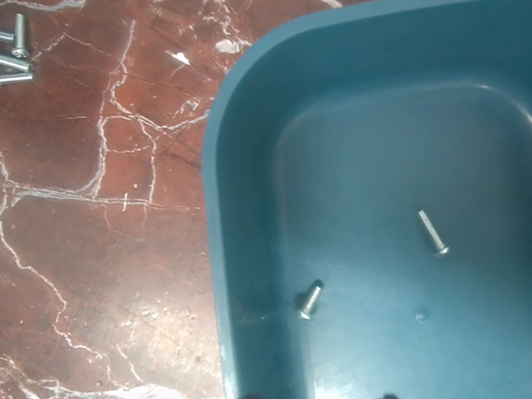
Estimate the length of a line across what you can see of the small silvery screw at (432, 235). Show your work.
Physical size: about 2.3 cm
Opposite edges: (418, 214), (444, 254)
Size in the image = sqrt((444 - 418)^2 + (254 - 214)^2) = 48 px
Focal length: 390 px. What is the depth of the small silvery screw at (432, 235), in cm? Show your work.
Distance = focal length * physical size / size in the image = 390 * 2.3 / 48 = 18.7 cm
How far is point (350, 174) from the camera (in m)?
0.201
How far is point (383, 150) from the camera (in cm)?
20.0
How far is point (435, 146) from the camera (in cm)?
19.8
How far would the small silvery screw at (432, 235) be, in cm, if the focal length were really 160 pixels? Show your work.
Distance = focal length * physical size / size in the image = 160 * 2.3 / 48 = 7.7 cm
